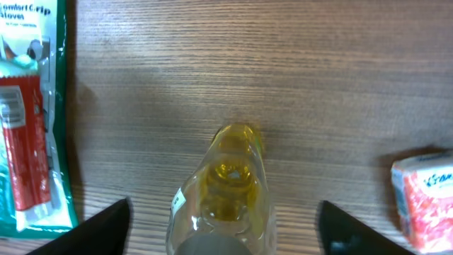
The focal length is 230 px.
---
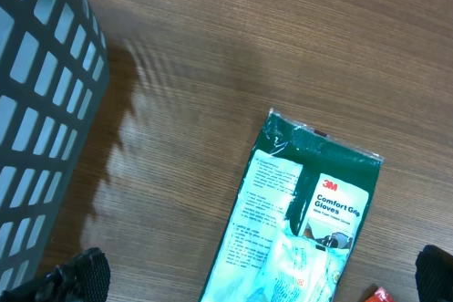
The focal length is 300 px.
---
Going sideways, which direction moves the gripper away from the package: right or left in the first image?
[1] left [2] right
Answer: [1] left
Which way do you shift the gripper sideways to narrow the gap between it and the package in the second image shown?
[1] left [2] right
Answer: [2] right
